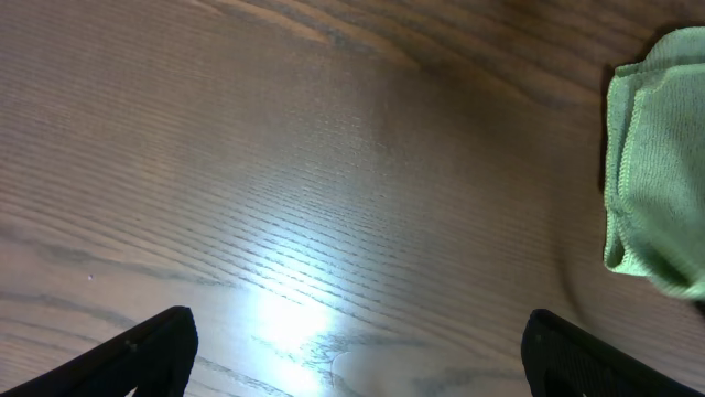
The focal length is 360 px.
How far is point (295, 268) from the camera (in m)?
0.256
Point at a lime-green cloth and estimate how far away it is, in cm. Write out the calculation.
Pixel: (654, 181)
Edge pixels: (654, 46), (654, 283)
Span in pixels = 283 − 46 = 237 px
Physical span ≈ 15.2 cm
Distance = focal length × physical span ÷ span in pixels = 360 × 15.2 ÷ 237 = 23.1 cm
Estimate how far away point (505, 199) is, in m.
0.242
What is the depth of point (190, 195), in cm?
25.3
